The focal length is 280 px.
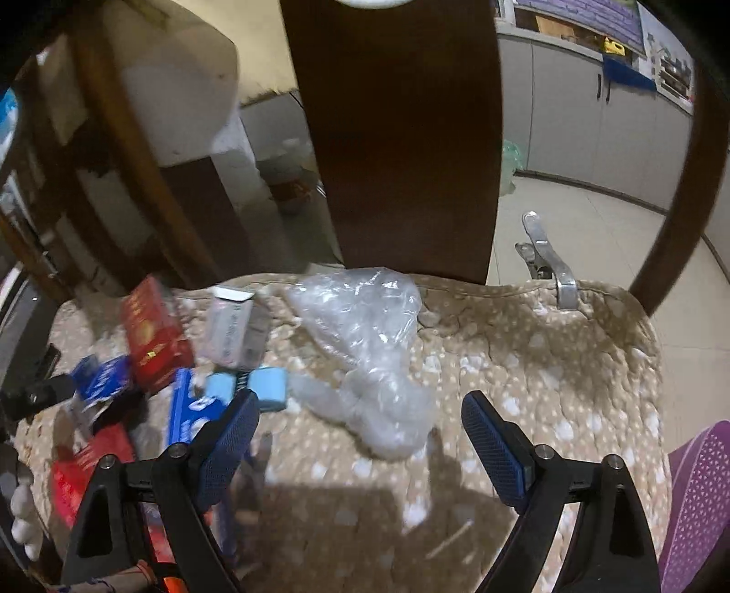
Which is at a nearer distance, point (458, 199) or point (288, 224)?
point (458, 199)

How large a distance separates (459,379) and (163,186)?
23.2cm

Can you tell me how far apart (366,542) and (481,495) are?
5.8 cm

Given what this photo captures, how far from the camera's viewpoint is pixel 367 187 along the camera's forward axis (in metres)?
0.128

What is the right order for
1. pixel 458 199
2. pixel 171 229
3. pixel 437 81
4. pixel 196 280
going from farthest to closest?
pixel 196 280 → pixel 171 229 → pixel 458 199 → pixel 437 81

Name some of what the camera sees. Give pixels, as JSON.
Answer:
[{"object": "clear plastic bag", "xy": [365, 351]}]

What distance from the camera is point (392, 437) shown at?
0.123 meters

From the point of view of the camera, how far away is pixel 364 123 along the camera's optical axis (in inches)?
4.04

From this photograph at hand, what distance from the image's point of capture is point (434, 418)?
0.134 m

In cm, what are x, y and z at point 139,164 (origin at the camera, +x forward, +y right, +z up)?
(12.1, -14.4, 9.8)

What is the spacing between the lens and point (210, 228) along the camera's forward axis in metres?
0.212

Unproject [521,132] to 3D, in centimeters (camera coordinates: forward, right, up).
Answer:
(91.1, 72.9, 81.9)

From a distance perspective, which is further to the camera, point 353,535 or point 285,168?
point 285,168

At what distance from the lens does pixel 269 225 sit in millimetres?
1088

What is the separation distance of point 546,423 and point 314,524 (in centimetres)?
12.9

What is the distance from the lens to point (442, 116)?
9.2 centimetres

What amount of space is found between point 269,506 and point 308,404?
0.207 feet

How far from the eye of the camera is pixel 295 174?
3.308 ft
